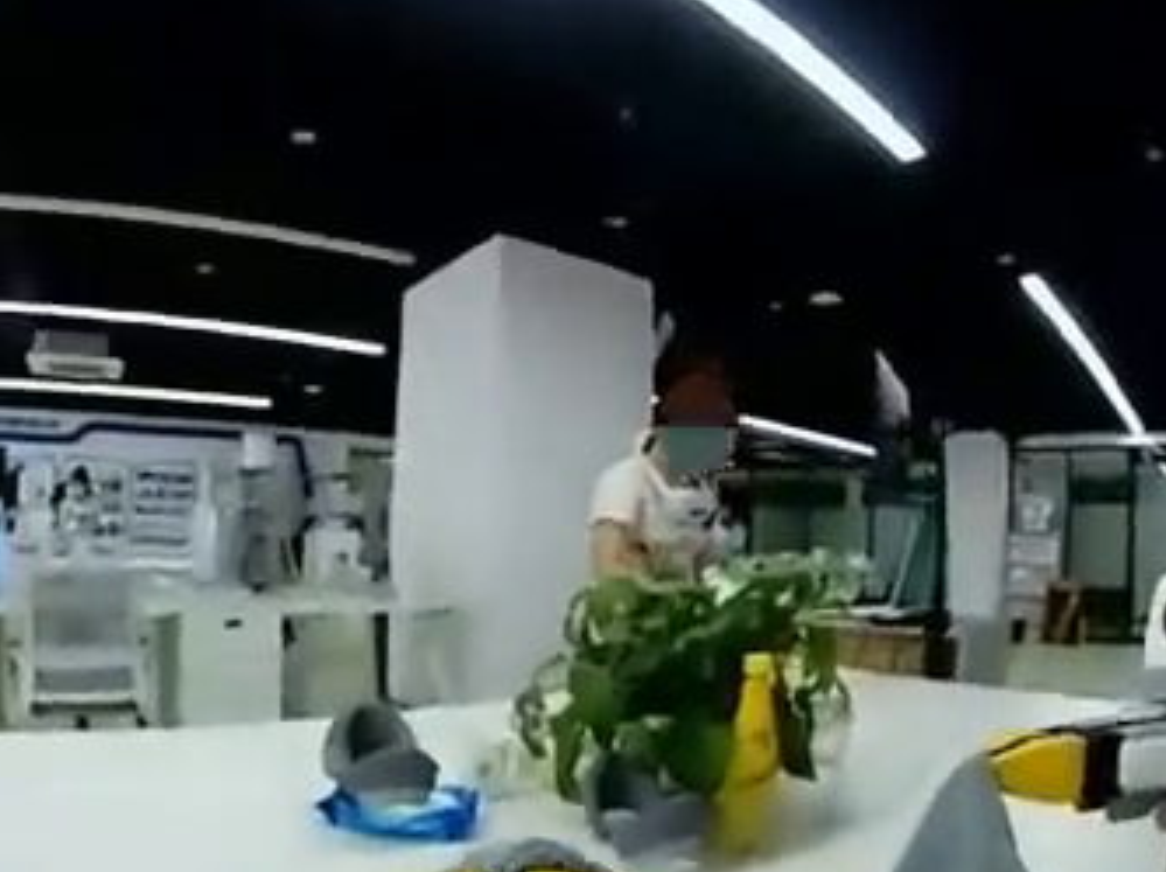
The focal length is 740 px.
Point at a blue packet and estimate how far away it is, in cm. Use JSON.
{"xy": [442, 814], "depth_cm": 74.5}
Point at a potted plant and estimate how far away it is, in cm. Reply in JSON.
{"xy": [632, 709], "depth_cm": 77.6}
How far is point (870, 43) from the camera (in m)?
1.966
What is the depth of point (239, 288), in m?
4.607
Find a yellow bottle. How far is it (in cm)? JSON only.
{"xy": [754, 761], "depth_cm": 71.2}
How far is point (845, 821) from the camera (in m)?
0.782
